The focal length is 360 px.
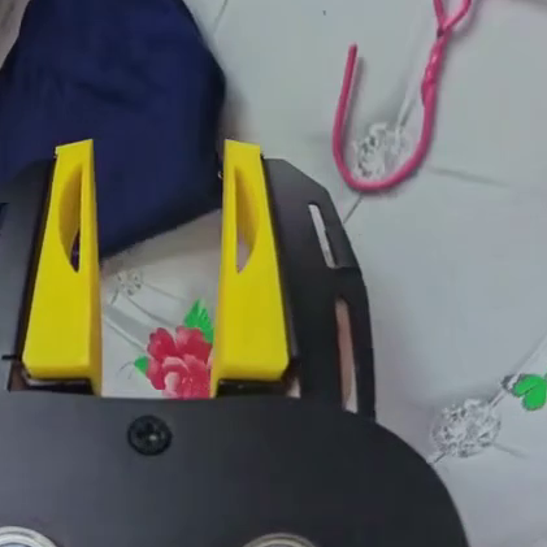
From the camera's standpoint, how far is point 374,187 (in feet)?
0.572

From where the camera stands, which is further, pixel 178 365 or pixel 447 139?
pixel 178 365

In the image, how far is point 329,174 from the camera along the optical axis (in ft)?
0.606

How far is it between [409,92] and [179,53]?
0.131m

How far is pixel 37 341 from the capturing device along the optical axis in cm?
6.1

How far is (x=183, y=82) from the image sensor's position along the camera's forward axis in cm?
18.6

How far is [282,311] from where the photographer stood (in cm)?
8.0

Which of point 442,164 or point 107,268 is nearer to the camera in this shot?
point 442,164

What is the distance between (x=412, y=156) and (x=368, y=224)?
0.123ft

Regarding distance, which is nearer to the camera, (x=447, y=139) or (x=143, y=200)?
(x=447, y=139)

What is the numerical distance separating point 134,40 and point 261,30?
0.092 m

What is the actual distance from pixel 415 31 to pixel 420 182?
0.068 m

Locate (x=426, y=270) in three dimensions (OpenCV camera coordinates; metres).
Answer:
(0.072, 0.002, 0.176)

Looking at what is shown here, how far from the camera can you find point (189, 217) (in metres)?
0.217

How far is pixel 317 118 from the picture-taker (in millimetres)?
178

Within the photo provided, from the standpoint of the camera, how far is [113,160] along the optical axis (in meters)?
0.228

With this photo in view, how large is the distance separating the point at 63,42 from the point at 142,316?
24.1 centimetres

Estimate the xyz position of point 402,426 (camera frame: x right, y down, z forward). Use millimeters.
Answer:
(73, 84, 198)

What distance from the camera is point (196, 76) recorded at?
0.181m

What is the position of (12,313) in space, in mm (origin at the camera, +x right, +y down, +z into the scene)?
(-50, 11, 62)

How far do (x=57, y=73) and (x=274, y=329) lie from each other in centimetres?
30.1
